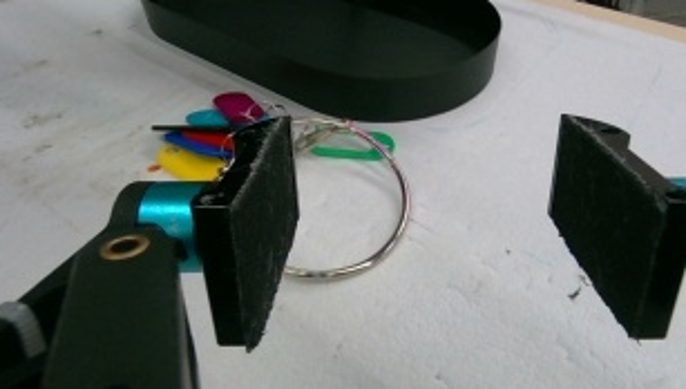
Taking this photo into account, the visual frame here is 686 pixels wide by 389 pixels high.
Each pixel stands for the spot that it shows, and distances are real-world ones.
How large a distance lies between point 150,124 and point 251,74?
6.8 centimetres

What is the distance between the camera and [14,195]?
0.254m

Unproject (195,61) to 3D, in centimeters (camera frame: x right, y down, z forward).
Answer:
(-10.1, -9.2, 34.3)

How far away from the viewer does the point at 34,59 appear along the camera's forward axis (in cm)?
35.8

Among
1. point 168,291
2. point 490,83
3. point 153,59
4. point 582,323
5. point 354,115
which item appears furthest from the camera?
point 153,59

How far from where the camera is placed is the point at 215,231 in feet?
0.251

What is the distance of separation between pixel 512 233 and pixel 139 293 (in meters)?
0.181

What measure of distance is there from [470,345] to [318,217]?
9.0cm

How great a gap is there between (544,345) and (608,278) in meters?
0.101

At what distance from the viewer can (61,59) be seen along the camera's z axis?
0.356 metres

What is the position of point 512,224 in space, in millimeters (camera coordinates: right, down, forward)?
(78, 14, 218)

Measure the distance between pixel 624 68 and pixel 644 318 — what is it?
0.953 ft

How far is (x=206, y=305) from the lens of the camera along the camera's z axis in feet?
0.655

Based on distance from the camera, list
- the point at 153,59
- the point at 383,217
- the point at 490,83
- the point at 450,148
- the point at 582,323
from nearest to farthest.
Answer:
the point at 582,323, the point at 383,217, the point at 450,148, the point at 490,83, the point at 153,59

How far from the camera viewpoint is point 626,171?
3.11 inches

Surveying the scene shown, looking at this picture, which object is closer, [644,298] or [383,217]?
[644,298]

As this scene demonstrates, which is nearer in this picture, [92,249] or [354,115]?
[92,249]

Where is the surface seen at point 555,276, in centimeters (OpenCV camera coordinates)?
(8.9, 3.4, 19.6)

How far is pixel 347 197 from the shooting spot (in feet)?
0.780

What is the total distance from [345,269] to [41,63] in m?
0.284

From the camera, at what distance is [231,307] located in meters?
0.081

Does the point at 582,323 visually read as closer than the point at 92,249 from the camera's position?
No

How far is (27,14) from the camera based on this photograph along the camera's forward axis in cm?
41.5
